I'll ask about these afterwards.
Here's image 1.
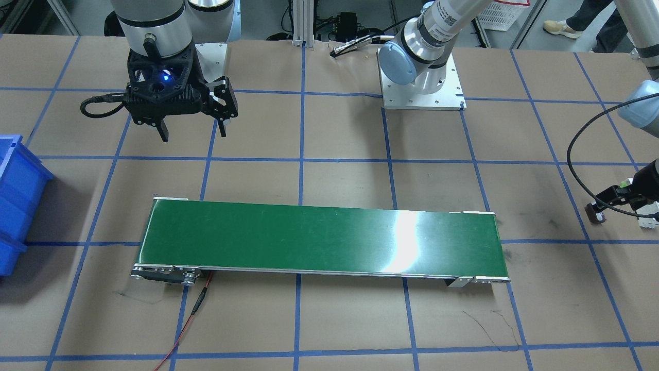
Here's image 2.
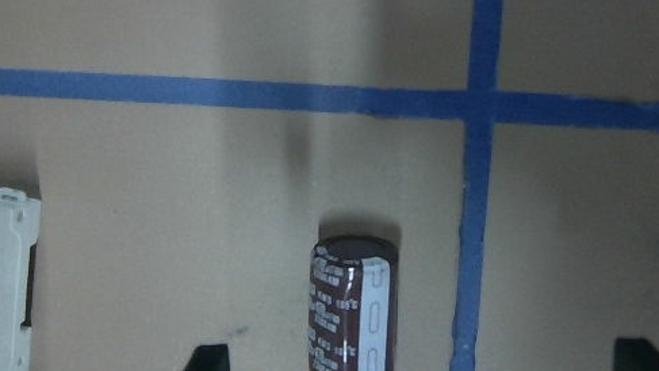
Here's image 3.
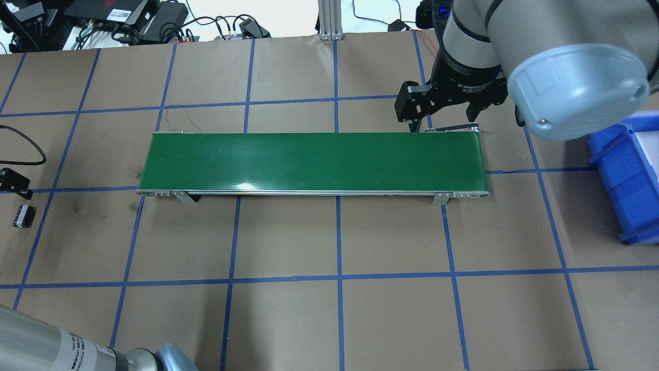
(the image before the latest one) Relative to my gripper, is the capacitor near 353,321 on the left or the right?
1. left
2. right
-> 1
